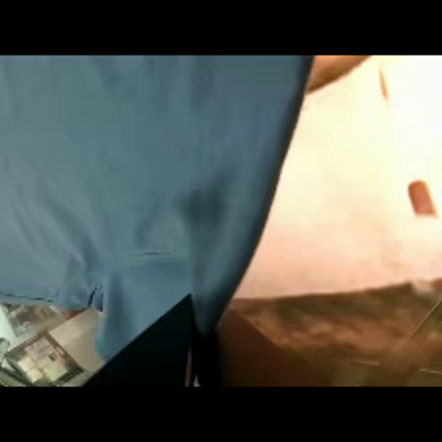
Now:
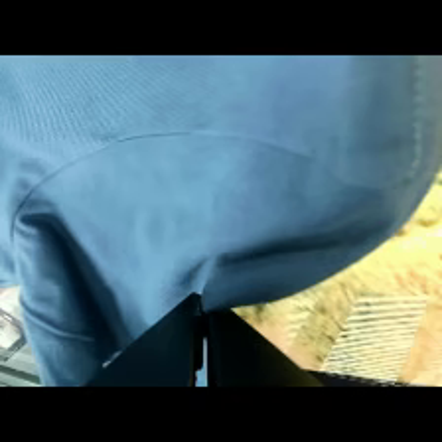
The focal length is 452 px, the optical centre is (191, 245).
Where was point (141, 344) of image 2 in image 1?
on the gripper
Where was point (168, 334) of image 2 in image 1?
on the gripper
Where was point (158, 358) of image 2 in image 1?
on the gripper
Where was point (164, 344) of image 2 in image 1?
on the gripper
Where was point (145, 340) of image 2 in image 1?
on the gripper
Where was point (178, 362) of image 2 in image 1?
on the gripper
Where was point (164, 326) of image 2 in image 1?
on the gripper
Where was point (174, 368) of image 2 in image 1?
on the gripper
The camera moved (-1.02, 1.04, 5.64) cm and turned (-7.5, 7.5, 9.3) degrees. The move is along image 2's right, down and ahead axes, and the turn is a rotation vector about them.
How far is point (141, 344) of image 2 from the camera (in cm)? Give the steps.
Same point in image 1: it moves with the camera, so can't triangulate
Depth by eye ≈ 11.9 cm
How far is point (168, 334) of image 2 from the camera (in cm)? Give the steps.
Same point in image 1: it moves with the camera, so can't triangulate
Depth by eye ≈ 12.5 cm
